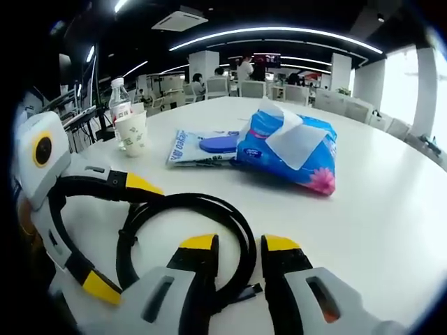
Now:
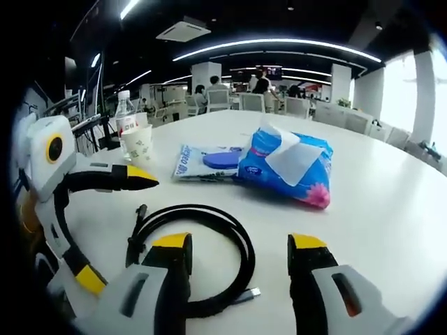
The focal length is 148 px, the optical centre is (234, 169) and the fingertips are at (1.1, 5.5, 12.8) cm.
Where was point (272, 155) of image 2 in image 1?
[273, 137]
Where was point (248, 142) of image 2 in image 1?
[247, 125]
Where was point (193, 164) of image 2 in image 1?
[188, 149]
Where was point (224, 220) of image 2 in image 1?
[222, 208]
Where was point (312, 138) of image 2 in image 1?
[315, 120]
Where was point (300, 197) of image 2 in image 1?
[303, 182]
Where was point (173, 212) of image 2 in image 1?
[168, 201]
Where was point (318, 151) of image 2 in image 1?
[322, 134]
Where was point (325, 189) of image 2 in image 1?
[331, 174]
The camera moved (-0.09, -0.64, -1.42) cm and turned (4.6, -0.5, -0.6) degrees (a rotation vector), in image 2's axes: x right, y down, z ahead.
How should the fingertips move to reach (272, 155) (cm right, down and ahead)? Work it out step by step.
Match in image 1: (273, 137)
Lens distortion: small
With the camera's turn undone = (273, 137) rotated by (-4.6, 0.5, 0.6) degrees = (274, 150)
Parallax in y = 150 - 155 = -5 px, too small to triangulate
Depth ~ 18.3 cm
Right of the camera = (x - centre x) * depth / focal length = (272 - 234) * 18.3 / 148 = 4.7 cm
Down from the camera = (y - centre y) * depth / focal length = (155 - 169) * 18.3 / 148 = -1.7 cm
From the fingertips = (right, down, depth) - fingertips = (4.7, -1.7, 18.3) - (1.1, 5.5, 12.8) = (3.6, -7.2, 5.5) cm
Would the fingertips close on that exact spot? no
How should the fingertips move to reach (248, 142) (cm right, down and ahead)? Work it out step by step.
Match in image 1: (247, 125)
Lens distortion: small
With the camera's turn undone = (247, 125) rotated by (-4.6, 0.5, 0.6) degrees = (248, 138)
Parallax in y = 138 - 142 = -4 px, too small to triangulate
Depth ~ 21.2 cm
Right of the camera = (x - centre x) * depth / focal length = (248 - 234) * 21.2 / 148 = 2.0 cm
Down from the camera = (y - centre y) * depth / focal length = (142 - 169) * 21.2 / 148 = -3.9 cm
From the fingertips = (right, down, depth) - fingertips = (2.0, -3.9, 21.2) - (1.1, 5.5, 12.8) = (0.9, -9.4, 8.4) cm
Would the fingertips close on that exact spot? no
